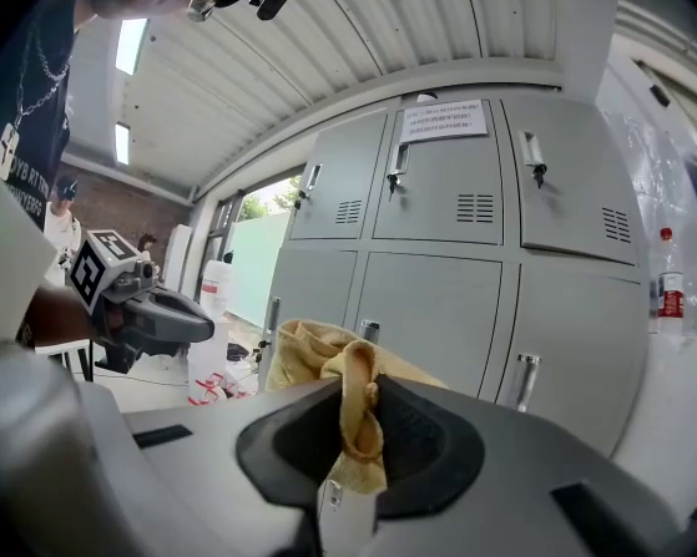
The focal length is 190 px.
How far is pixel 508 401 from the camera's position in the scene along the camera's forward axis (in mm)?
210

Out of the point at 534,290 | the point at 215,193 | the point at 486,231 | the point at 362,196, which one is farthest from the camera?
the point at 215,193

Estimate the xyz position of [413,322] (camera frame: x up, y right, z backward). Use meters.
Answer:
(-0.081, 0.120, -0.331)

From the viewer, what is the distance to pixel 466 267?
29.6 cm

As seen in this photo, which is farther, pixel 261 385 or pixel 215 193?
pixel 215 193

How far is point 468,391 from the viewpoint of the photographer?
252mm

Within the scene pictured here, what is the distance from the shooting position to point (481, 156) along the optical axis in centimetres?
30.5

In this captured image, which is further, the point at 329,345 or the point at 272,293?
the point at 272,293

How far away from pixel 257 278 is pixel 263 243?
0.427 m

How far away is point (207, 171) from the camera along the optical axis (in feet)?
9.366

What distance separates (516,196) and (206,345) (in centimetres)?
205.8

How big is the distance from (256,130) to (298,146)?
2.579 ft

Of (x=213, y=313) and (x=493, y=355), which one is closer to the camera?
(x=493, y=355)

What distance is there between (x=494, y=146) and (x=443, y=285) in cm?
33.5

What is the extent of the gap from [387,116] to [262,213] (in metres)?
2.350

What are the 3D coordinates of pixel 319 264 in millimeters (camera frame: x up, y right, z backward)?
(35, -74, -482)

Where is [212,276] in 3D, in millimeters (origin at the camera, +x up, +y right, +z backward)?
(27, -1198, -1483)

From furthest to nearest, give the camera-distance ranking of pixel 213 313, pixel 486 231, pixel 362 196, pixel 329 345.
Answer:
pixel 213 313 > pixel 362 196 > pixel 486 231 > pixel 329 345

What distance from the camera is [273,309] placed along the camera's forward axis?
52.3cm

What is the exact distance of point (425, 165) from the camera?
0.375 meters

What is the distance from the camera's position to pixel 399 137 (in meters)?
0.427

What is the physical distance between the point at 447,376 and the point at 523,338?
0.473 ft

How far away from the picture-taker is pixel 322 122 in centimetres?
144.2
